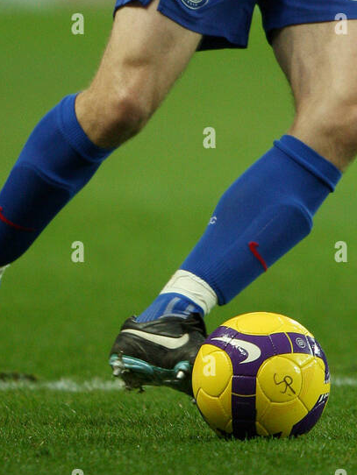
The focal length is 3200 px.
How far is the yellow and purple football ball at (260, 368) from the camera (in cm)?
680.1
